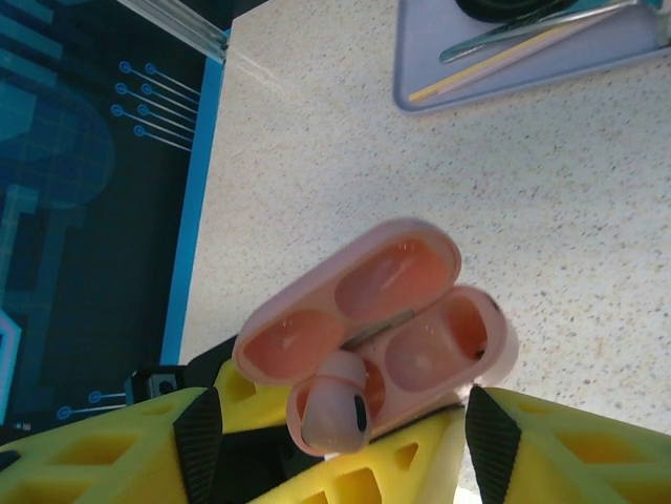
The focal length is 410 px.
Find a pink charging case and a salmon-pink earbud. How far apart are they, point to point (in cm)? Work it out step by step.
Pink charging case: at (383, 299), depth: about 9.4 cm
Salmon-pink earbud: at (337, 417), depth: about 9.0 cm
Gap across the image: about 2.8 cm
Depth gap = 9.4 - 9.0 = 0.4 cm
Distance = sqrt(gap across the image^2 + depth gap^2) = sqrt(2.8^2 + 0.4^2) = 2.8 cm
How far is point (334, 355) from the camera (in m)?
0.100
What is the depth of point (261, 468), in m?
0.144
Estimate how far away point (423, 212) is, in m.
0.427
